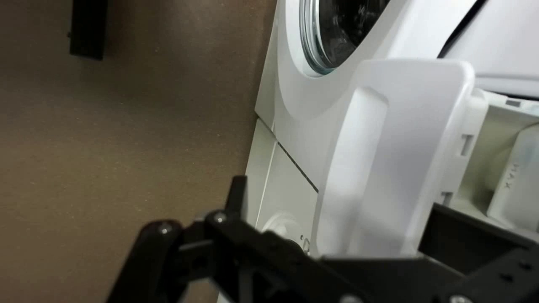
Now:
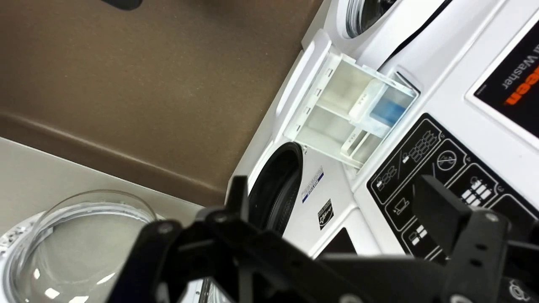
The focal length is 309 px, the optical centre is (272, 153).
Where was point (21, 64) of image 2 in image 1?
out of view
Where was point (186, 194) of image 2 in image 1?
out of view
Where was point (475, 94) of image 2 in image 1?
out of view
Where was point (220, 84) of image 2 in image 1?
[172, 186]
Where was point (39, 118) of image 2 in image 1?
out of view
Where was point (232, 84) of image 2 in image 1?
[188, 182]
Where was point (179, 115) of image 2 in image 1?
[130, 241]
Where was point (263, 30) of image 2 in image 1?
[207, 109]
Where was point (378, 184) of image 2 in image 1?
out of view
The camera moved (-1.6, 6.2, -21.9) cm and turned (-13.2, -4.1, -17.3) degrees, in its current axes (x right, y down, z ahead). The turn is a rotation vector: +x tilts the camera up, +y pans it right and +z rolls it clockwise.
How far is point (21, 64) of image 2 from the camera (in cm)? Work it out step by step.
In image 1: out of view, so can't triangulate
Estimated depth ≈ 101.8 cm
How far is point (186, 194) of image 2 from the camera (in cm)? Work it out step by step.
In image 1: out of view, so can't triangulate
Estimated depth ≈ 123.0 cm
